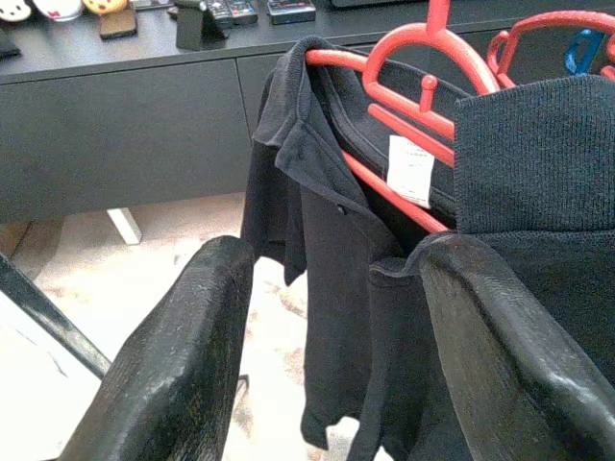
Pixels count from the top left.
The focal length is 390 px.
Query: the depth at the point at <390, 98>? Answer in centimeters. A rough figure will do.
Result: approx. 19 centimeters
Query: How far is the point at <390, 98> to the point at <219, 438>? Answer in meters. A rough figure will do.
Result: approx. 0.16 meters
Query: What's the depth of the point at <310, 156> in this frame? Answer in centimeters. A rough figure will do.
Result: approx. 22 centimeters
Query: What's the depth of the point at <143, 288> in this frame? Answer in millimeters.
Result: approx. 957 millimeters
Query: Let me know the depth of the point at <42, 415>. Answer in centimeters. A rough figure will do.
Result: approx. 77 centimeters
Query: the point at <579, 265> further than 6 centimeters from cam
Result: yes
